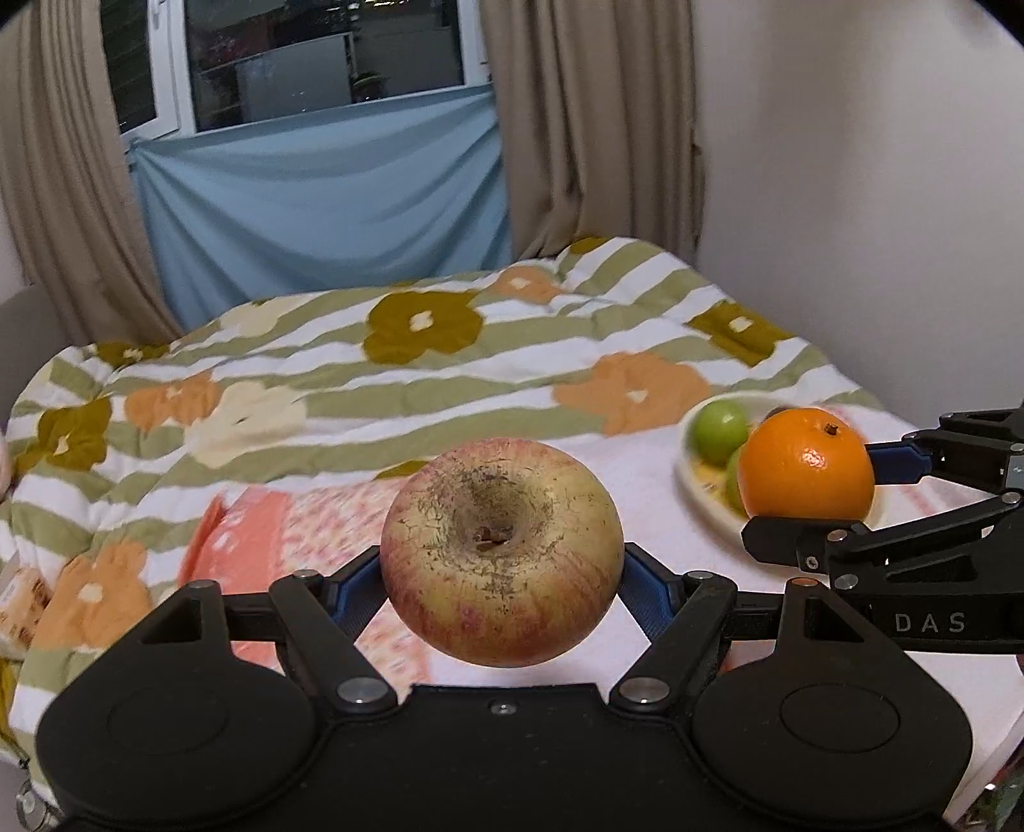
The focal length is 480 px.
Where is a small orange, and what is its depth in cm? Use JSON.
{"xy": [805, 463], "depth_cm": 14.8}
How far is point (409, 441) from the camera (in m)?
0.740
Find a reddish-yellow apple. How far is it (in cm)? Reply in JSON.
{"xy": [503, 541], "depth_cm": 12.2}
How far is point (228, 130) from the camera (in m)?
1.010
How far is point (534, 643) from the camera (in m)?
0.112
